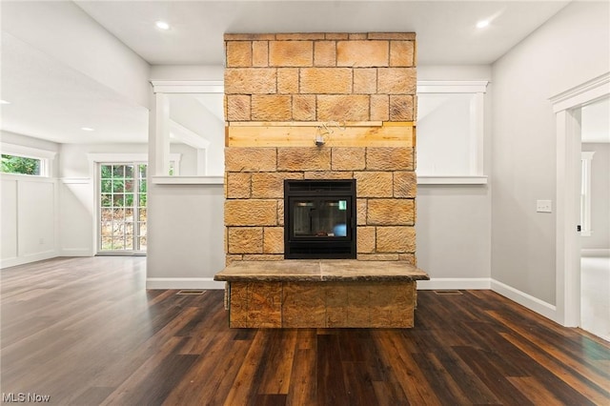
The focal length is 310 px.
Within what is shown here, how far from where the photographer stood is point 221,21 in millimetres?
2877

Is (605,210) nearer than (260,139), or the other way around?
(260,139)

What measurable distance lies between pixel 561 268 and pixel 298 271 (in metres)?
2.34

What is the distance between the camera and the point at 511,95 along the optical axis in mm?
3396

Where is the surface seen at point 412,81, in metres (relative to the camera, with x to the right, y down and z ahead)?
(1.06, -1.20, 3.04)

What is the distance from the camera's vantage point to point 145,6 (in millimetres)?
2652

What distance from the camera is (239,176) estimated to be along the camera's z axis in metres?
3.08

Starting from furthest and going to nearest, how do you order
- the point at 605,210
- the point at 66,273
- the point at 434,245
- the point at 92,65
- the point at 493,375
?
the point at 605,210, the point at 66,273, the point at 434,245, the point at 92,65, the point at 493,375

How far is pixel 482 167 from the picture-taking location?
12.3 feet

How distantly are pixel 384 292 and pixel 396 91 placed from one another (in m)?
1.93

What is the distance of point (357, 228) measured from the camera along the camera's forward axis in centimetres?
308

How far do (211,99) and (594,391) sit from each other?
519 cm

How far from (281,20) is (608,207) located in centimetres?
809

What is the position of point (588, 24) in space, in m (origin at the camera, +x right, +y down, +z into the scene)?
(2.26, -1.42, 2.45)

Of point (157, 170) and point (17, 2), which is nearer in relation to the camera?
point (17, 2)

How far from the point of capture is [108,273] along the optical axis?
4.82 m

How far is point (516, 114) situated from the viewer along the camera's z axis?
332cm

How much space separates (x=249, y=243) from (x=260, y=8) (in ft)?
7.09

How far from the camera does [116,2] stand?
8.56 feet

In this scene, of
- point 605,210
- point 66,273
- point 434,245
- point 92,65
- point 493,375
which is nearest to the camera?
point 493,375

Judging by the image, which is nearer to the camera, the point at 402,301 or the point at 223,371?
the point at 223,371

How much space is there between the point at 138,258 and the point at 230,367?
197 inches

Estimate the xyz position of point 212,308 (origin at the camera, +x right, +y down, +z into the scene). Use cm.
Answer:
(-94, 107, 311)
